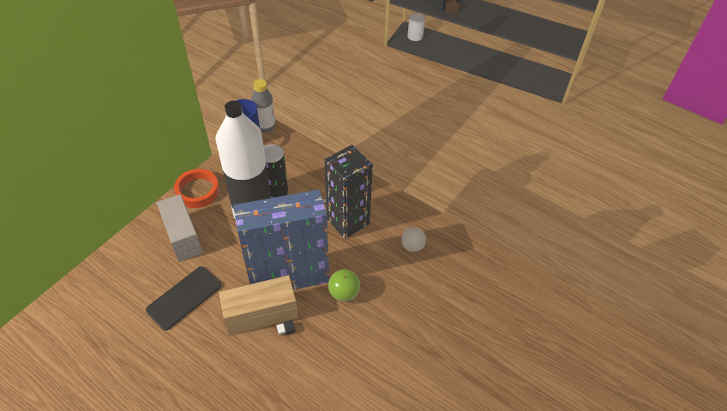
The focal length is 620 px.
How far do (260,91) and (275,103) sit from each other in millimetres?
1279

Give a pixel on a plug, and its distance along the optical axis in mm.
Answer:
[286, 327], 1179 mm

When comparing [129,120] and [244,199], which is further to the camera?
[129,120]

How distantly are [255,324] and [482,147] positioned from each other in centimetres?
160.4

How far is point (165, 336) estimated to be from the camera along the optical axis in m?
1.180

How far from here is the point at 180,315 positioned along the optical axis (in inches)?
47.22

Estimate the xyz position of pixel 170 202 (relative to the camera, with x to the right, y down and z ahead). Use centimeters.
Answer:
(-40.4, -0.6, 129.2)

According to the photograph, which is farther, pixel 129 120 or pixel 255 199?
pixel 129 120

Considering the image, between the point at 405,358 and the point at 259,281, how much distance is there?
0.316m

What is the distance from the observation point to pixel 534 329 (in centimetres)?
120.7

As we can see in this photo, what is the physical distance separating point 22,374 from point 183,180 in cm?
50.3

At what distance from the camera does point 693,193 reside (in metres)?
2.423

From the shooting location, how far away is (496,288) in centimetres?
126.3

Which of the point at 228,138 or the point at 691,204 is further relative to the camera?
the point at 691,204

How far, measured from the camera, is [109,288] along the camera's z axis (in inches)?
48.94

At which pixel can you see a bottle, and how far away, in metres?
[242, 157], 1.174 metres

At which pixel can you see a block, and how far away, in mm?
(179, 228), 1252 mm

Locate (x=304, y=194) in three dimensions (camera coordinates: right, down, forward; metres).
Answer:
(-0.105, -0.019, 1.111)

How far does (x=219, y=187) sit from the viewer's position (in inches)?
55.32

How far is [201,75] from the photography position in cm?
279.0
